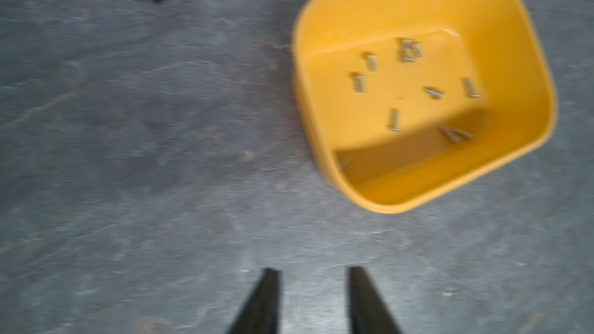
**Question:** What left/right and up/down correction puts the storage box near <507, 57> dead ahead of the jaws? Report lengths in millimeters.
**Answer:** Right by 216 millimeters, up by 60 millimeters

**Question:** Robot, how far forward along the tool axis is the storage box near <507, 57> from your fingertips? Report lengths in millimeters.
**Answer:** 206 millimeters

